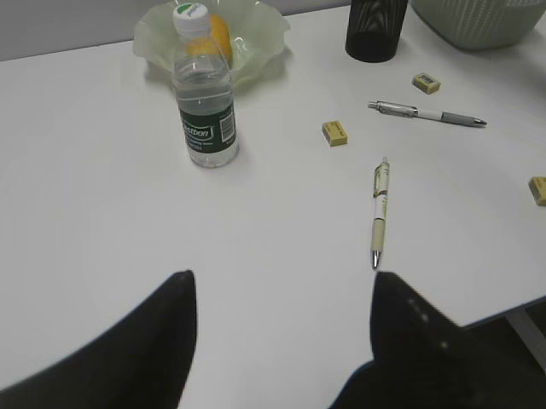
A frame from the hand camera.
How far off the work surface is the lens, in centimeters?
34.2 cm
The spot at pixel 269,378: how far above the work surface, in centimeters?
0.0 cm
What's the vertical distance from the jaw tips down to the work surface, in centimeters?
22.9 cm
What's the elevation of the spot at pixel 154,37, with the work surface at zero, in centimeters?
3.3 cm
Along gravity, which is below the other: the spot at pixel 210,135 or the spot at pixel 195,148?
the spot at pixel 195,148
